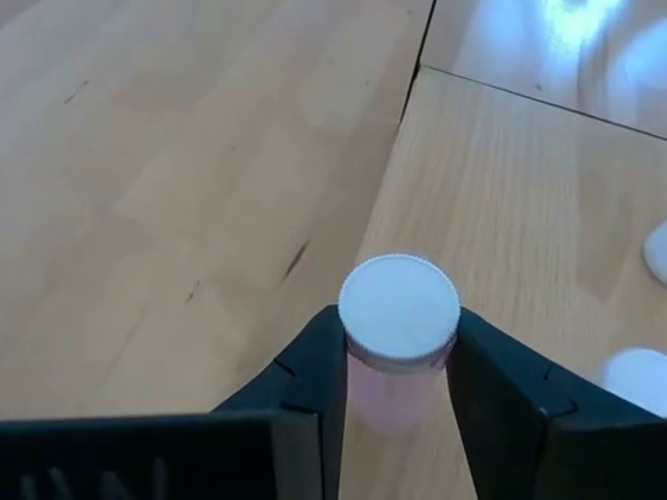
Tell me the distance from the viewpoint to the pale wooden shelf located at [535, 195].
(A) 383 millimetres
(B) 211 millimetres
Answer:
(B) 211 millimetres
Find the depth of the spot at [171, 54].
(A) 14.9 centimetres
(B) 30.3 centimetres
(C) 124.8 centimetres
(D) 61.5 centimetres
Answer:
(B) 30.3 centimetres
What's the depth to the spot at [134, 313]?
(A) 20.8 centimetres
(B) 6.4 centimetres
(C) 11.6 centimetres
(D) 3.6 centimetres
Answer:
(A) 20.8 centimetres
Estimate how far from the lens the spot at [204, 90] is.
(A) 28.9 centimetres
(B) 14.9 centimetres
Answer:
(A) 28.9 centimetres
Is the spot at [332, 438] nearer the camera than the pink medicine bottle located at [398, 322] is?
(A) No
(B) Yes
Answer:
(B) Yes
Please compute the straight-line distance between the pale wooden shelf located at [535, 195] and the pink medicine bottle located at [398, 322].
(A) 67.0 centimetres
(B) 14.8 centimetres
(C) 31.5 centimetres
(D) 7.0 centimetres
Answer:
(B) 14.8 centimetres
